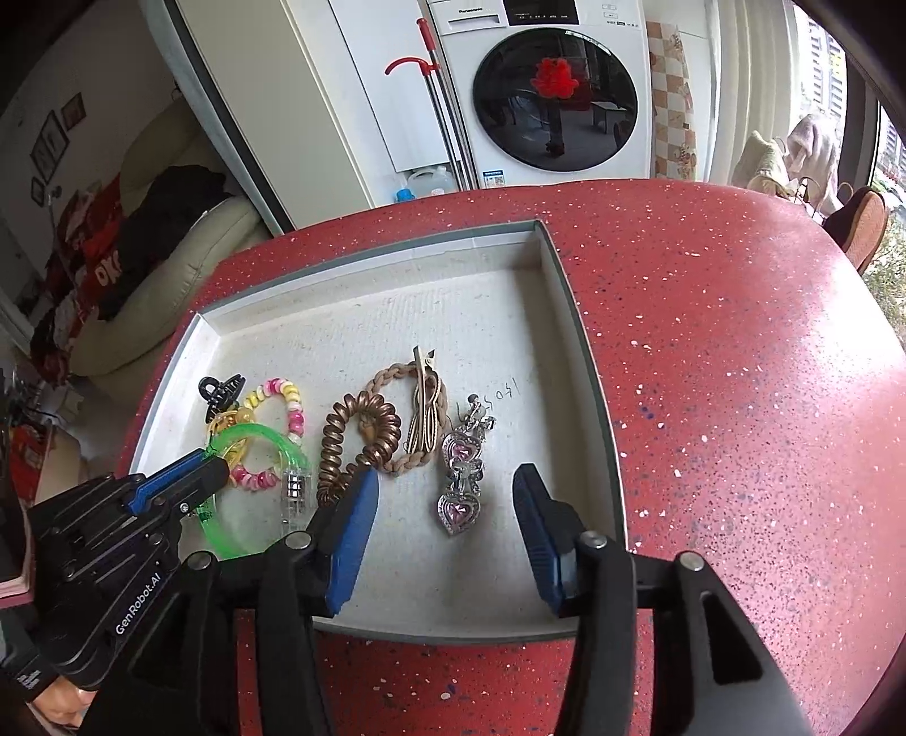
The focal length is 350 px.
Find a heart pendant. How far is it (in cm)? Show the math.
Pixel: (457, 509)
Endpoints: (438, 514), (478, 514)
Span in pixels = 478 - 438 = 40 px
True span ≈ 1.6 cm
Depth = focal length * true span / span in pixels = 350 * 1.6 / 40 = 14.0 cm
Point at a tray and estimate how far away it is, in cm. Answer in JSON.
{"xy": [486, 297], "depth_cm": 20.7}
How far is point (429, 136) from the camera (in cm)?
89.4
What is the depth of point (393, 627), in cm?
12.1
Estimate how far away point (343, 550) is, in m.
0.08
